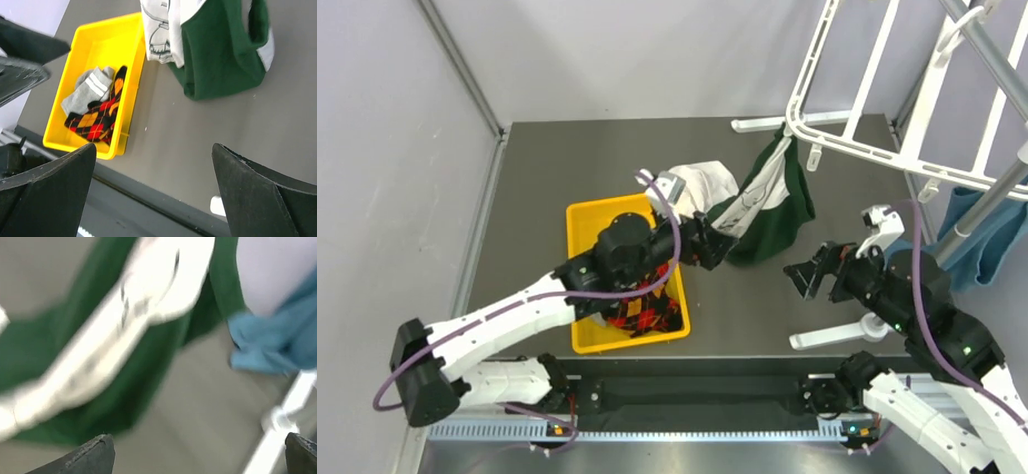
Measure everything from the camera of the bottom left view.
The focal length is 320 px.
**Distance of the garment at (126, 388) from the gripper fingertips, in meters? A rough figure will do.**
Roughly 0.20 meters.

